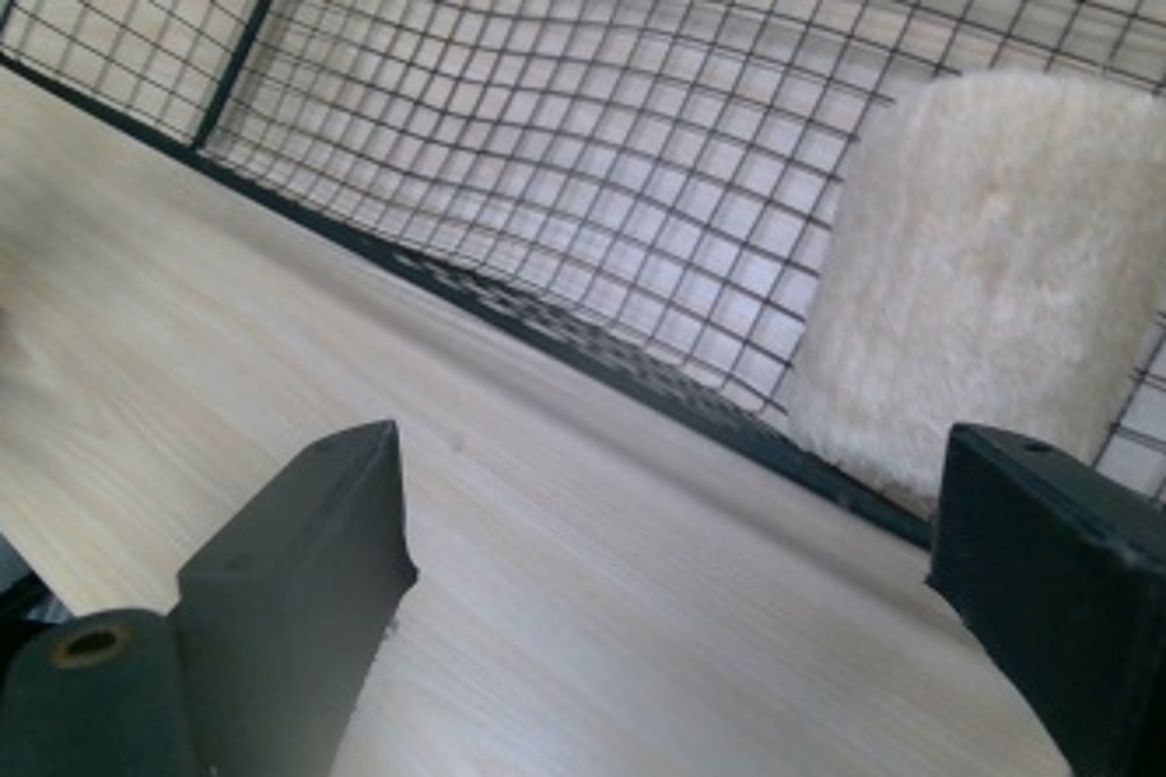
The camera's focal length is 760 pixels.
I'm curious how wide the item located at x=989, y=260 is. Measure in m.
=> 0.062 m
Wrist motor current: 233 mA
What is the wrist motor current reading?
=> The wrist motor current is 233 mA.
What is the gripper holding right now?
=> Nothing; its jaws are open and empty.
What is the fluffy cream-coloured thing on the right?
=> A plush, furry piece, perhaps a cushion or roller cover.
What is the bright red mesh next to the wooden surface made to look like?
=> The mesh is black, not red; it's a grid.
